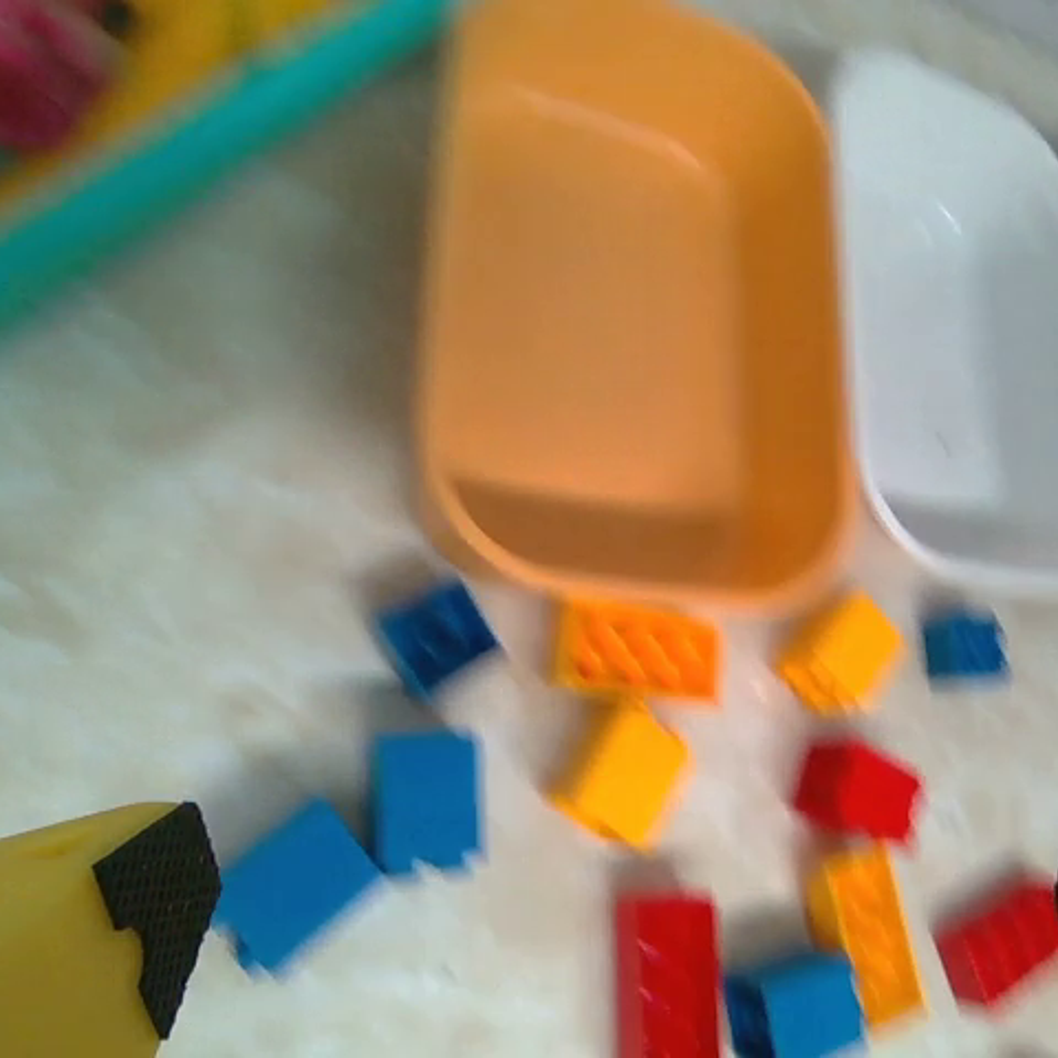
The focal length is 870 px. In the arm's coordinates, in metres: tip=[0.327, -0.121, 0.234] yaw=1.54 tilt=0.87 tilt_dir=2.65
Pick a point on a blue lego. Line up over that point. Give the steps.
Blue lego: at (307, 869)
Spot straight below the gripper: (333, 817)
Error right in the picture ≈ -0.006 m
Error up in the picture ≈ -0.015 m
Picture right, in the arm's axes = (cos(yaw), sin(yaw)) = (cos(1.54), sin(1.54)) = (0.031, 1.000)
Picture up, in the arm's axes = (-sin(yaw), cos(yaw)) = (-1.000, 0.031)
Move = error right * picture right + error up * picture up = -0.006 * (0.031, 1.000) + (-0.015) * (-1.000, 0.031) = (0.015, -0.006) m
Goal = tip + move = (0.327, -0.121) + (0.015, -0.006) = (0.342, -0.127) m
Distance to move = sqrt(0.015^2 + (-0.006)^2) = 0.016 m
Lined up before the move (within 0.02 m)? 0.016 < 0.02, so yes
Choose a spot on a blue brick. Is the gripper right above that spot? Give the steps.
Blue brick: at (426, 772)
Spot straight below the gripper: (333, 817)
Error right in the picture ≈ 0.028 m
Error up in the picture ≈ 0.013 m
Picture right, in the arm's axes = (cos(yaw), sin(yaw)) = (cos(1.54), sin(1.54)) = (0.031, 1.000)
Picture up, in the arm's axes = (-sin(yaw), cos(yaw)) = (-1.000, 0.031)
Move = error right * picture right + error up * picture up = 0.028 * (0.031, 1.000) + 0.013 * (-1.000, 0.031) = (-0.012, 0.028) m
Goal = tip + move = (0.327, -0.121) + (-0.012, 0.028) = (0.315, -0.093) m
Distance to move = sqrt((-0.012)^2 + 0.028^2) = 0.030 m
Lined up (within 0.02 m)? 0.030 >= 0.02, so no
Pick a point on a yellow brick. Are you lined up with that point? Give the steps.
Yellow brick: at (616, 792)
Spot straight below the gripper: (333, 817)
Error right in the picture ≈ 0.092 m
Error up in the picture ≈ 0.008 m
Picture right, in the arm's axes = (cos(yaw), sin(yaw)) = (cos(1.54), sin(1.54)) = (0.031, 1.000)
Picture up, in the arm's axes = (-sin(yaw), cos(yaw)) = (-1.000, 0.031)
Move = error right * picture right + error up * picture up = 0.092 * (0.031, 1.000) + 0.008 * (-1.000, 0.031) = (-0.005, 0.092) m
Goal = tip + move = (0.327, -0.121) + (-0.005, 0.092) = (0.322, -0.029) m
Distance to move = sqrt((-0.005)^2 + 0.092^2) = 0.092 m
Lined up (within 0.02 m)? 0.092 >= 0.02, so no
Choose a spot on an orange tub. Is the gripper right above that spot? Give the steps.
Orange tub: at (631, 397)
Spot straight below the gripper: (333, 817)
Error right in the picture ≈ 0.108 m
Error up in the picture ≈ 0.168 m
Picture right, in the arm's axes = (cos(yaw), sin(yaw)) = (cos(1.54), sin(1.54)) = (0.031, 1.000)
Picture up, in the arm's axes = (-sin(yaw), cos(yaw)) = (-1.000, 0.031)
Move = error right * picture right + error up * picture up = 0.108 * (0.031, 1.000) + 0.168 * (-1.000, 0.031) = (-0.165, 0.113) m
Goal = tip + move = (0.327, -0.121) + (-0.165, 0.113) = (0.162, -0.008) m
Distance to move = sqrt((-0.165)^2 + 0.113^2) = 0.200 m
Lined up (within 0.02 m)? 0.200 >= 0.02, so no
